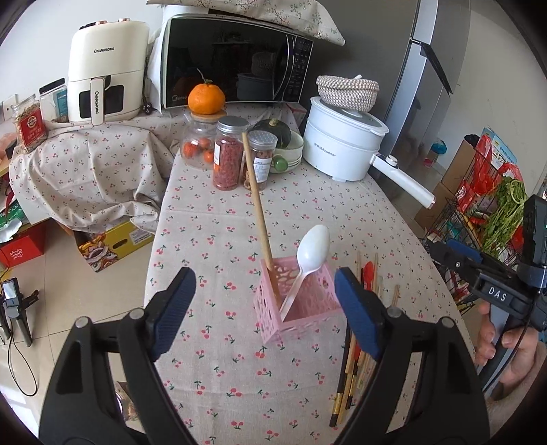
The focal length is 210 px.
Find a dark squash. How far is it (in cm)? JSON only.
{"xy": [284, 144], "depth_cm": 48.5}
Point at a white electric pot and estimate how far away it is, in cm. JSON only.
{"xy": [342, 144], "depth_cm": 46.9}
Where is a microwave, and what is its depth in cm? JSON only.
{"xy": [236, 68], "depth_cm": 46.2}
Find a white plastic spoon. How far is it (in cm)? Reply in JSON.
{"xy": [313, 252], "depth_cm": 21.3}
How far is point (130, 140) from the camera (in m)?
0.425
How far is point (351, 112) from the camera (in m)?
0.476
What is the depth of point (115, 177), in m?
0.464
